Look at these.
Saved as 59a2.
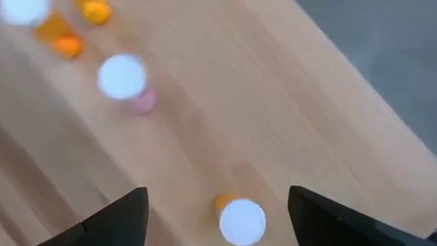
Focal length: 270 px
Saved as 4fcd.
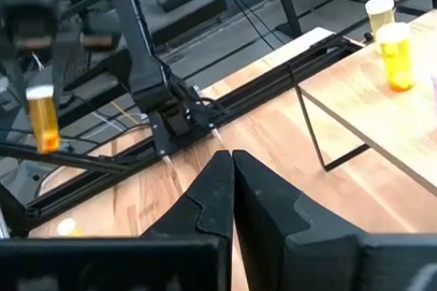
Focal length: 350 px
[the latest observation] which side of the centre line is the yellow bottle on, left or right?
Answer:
right
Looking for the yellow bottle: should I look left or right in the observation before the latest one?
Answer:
left
